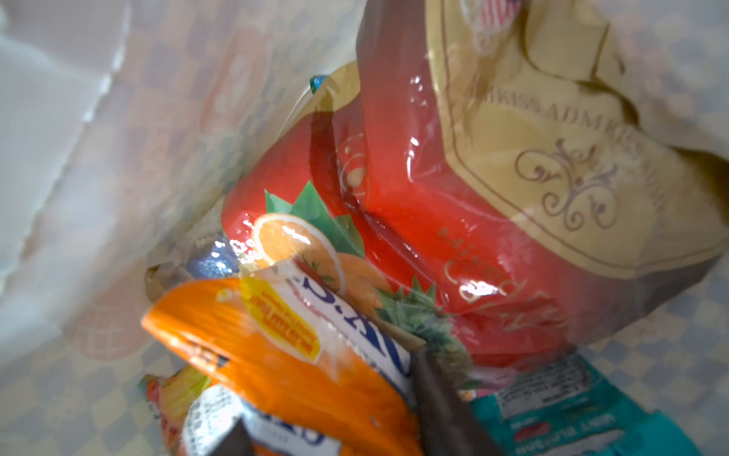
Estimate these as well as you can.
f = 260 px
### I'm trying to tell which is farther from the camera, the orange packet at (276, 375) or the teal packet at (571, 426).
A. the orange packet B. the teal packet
B

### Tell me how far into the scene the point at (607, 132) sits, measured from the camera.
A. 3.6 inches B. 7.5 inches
A

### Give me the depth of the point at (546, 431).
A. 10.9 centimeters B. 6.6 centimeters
A

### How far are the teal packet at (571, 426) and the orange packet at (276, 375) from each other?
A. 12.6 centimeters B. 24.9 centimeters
A

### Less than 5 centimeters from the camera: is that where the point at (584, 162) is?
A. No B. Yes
A

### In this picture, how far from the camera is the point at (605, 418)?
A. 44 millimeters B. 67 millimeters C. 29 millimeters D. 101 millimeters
D

